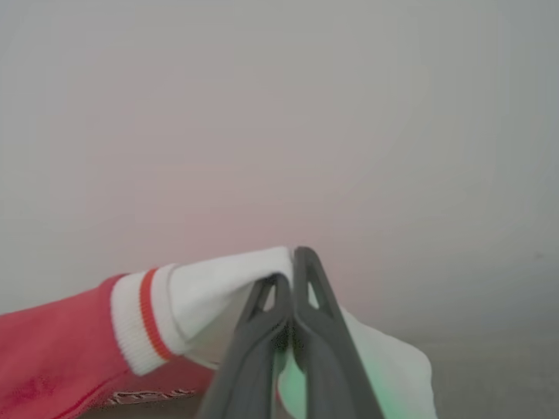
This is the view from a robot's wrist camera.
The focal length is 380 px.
How much distance lies between the surface at (x=154, y=67) and the surface at (x=3, y=80), point to point? Roughly is fine. Don't use digits. -> fourteen centimetres
Report the point-to-point distance between the surface at (x=252, y=92) and the surface at (x=167, y=221). Roughly is fine. Don't use digits. -> seventeen centimetres
How far is the surface at (x=3, y=80) from me, looking through this camera? Roughly is fine. Don't use digits. -> thirty-three centimetres
Depth estimate for the surface at (x=252, y=92), please. Roughly is fine. Don't use digits. -> thirty centimetres
Please tell me the depth of the surface at (x=154, y=67) as seen from the camera. Roughly is fine. Don't use digits. -> thirty centimetres
distance from camera to the surface at (x=167, y=221)? Roughly is fine. Don't use digits. -> forty centimetres
Compared with the surface at (x=139, y=48), is the surface at (x=122, y=149) farther from the camera? Yes or no? -> yes
